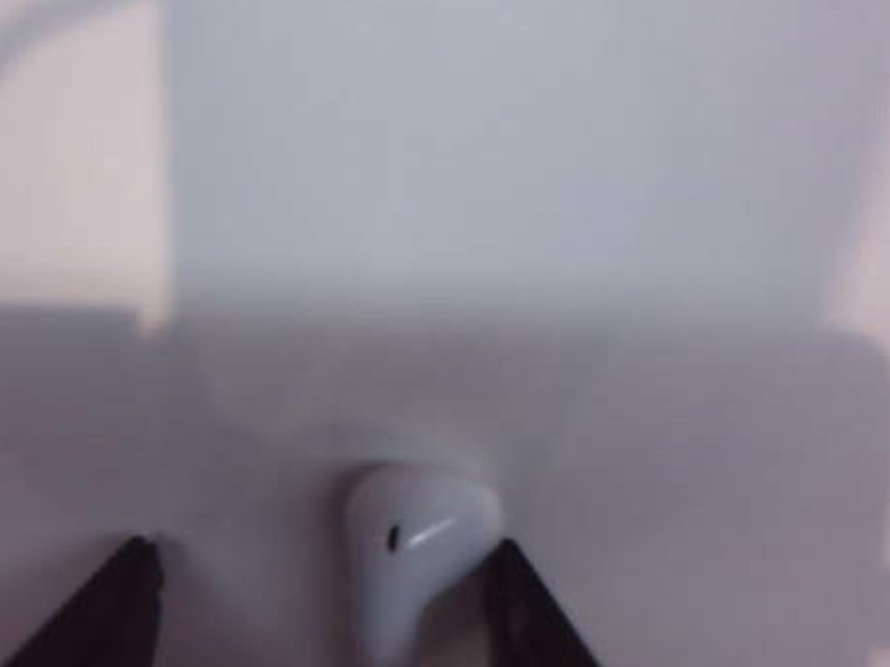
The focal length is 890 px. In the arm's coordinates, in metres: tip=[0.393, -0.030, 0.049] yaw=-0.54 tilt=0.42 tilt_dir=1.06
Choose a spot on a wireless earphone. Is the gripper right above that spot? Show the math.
Wireless earphone: pixel (414, 547)
Spot straight below the gripper: (334, 560)
Offset right in the picture: about 0.009 m
Offset up in the picture: about 0.003 m
Picture right, in the arm's axes = (cos(yaw), sin(yaw)) = (cos(-0.54), sin(-0.54)) = (0.858, -0.514)
Picture up, in the arm's axes = (-sin(yaw), cos(yaw)) = (0.514, 0.858)
Move = offset right * picture right + offset up * picture up = 0.009 * (0.858, -0.514) + 0.003 * (0.514, 0.858) = (0.009, -0.002) m
Goal = tip + move = (0.393, -0.030) + (0.009, -0.002) = (0.402, -0.032) m
Length of the move = sqrt(0.009^2 + (-0.002)^2) = 0.009 m
Lined up (within 0.02 m)? 0.009 < 0.02, so yes
